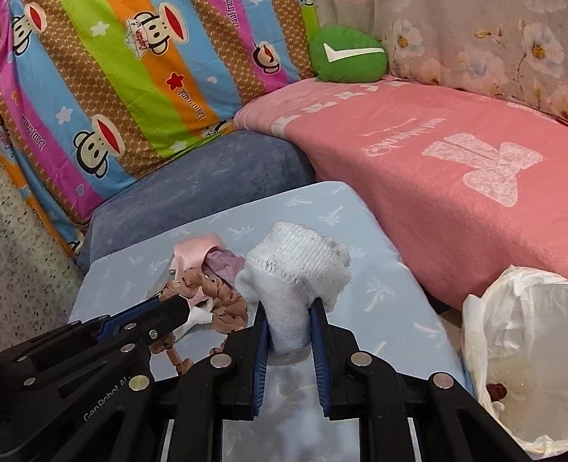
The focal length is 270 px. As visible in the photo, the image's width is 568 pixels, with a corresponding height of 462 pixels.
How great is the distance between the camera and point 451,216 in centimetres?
37.8

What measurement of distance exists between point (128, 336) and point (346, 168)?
1.857ft

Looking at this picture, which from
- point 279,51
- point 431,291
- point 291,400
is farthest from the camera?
point 279,51

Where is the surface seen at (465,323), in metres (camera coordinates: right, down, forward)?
(0.198, 0.098, 0.232)

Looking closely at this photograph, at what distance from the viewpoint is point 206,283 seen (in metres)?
0.163

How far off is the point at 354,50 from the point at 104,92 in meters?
1.015

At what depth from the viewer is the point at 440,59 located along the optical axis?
75.7 cm

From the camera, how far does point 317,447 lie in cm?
19.9

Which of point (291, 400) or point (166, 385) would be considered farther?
point (291, 400)

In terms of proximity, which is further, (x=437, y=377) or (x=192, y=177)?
(x=192, y=177)

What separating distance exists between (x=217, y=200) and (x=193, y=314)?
43.4cm

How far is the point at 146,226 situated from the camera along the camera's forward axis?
645mm

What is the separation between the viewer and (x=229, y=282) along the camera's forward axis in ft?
1.020

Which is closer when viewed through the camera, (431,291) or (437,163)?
(437,163)

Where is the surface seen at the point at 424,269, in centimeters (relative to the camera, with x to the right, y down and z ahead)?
(28.2, 7.5, 48.5)

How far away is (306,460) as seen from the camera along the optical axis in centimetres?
19.0

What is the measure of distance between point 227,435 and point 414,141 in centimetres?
60.4

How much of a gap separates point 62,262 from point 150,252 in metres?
0.556

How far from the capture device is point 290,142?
2.622ft

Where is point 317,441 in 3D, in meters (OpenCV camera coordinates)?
(0.032, 0.207, 0.203)

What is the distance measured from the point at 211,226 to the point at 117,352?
0.458 metres

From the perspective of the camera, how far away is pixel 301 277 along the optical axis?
116mm

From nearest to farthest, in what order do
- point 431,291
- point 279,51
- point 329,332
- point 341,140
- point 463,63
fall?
point 329,332 → point 431,291 → point 341,140 → point 463,63 → point 279,51
